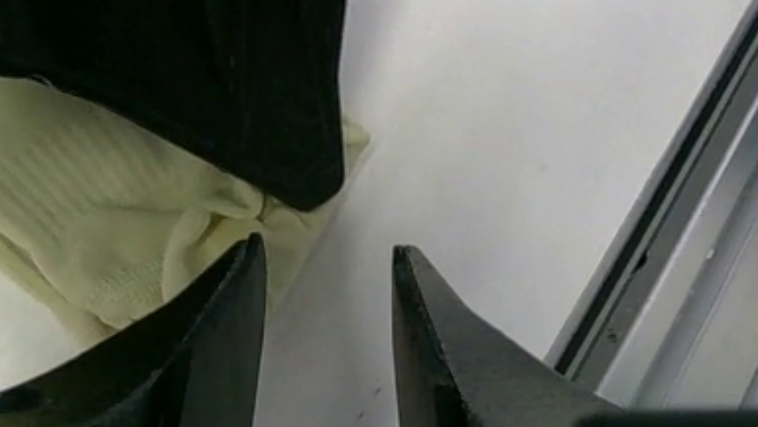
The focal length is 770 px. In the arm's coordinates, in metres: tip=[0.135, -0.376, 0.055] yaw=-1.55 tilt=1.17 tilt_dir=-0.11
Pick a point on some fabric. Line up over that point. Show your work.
Fabric: pixel (81, 203)
Spot straight below the gripper: (283, 284)
Gap right in the image ≈ -0.048 m
Gap up in the image ≈ 0.013 m
Image right, in the arm's axes = (cos(yaw), sin(yaw)) = (cos(-1.55), sin(-1.55)) = (0.021, -1.000)
Image up, in the arm's axes = (-sin(yaw), cos(yaw)) = (1.000, 0.021)
Move = gap right × image right + gap up × image up = -0.048 × (0.021, -1.000) + 0.013 × (1.000, 0.021) = (0.012, 0.048) m
Target = tip + move = (0.135, -0.376) + (0.012, 0.048) = (0.147, -0.328) m
Distance to move = √(0.012² + 0.048²) = 0.049 m
Lined up to begin with (within 0.02 m)? 0.049 ≥ 0.02, so no
